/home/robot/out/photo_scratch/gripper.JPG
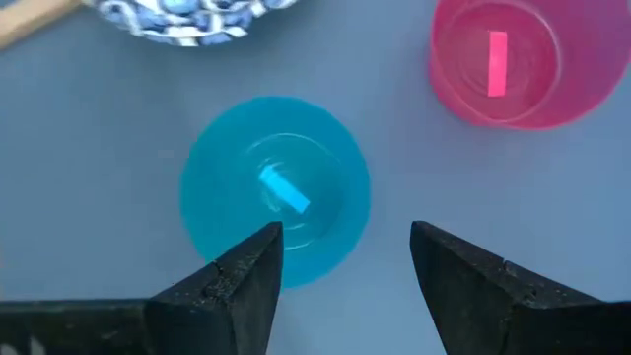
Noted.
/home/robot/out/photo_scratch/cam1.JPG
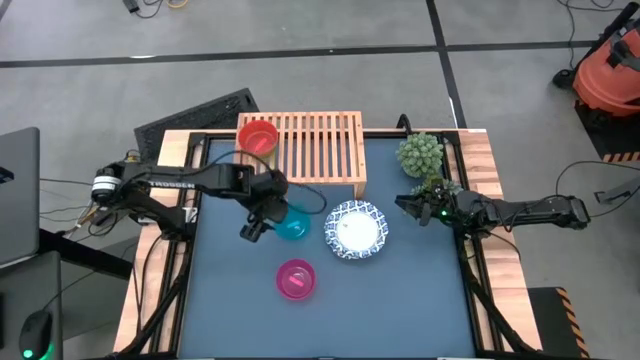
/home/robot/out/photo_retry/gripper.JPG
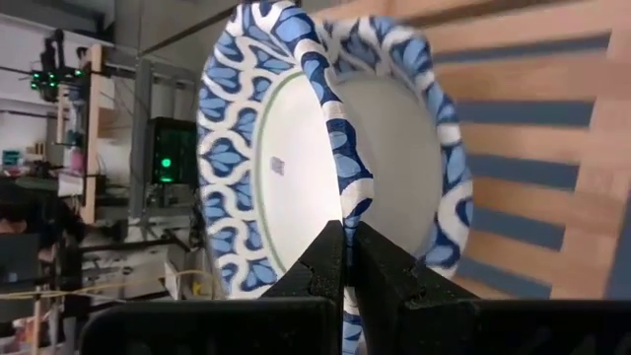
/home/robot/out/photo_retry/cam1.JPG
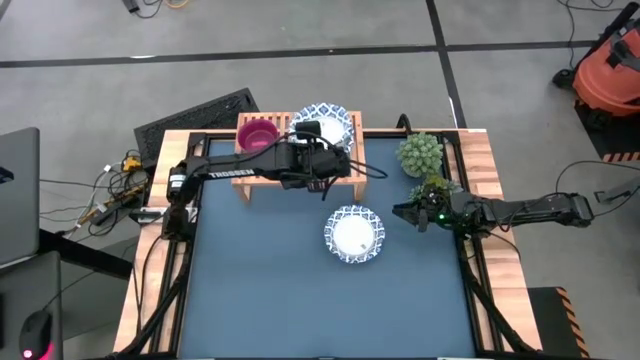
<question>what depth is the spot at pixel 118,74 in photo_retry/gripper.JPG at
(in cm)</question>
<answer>About 262.0 cm.</answer>
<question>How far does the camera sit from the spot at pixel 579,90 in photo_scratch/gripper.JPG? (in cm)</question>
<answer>About 23.2 cm.</answer>
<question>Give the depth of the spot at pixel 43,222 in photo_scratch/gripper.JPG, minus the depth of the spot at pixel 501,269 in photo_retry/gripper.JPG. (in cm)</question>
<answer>11.1 cm.</answer>
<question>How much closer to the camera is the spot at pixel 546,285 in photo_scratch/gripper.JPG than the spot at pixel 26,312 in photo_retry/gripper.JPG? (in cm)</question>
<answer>208.0 cm.</answer>
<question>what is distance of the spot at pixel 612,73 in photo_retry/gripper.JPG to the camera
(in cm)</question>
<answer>About 12.7 cm.</answer>
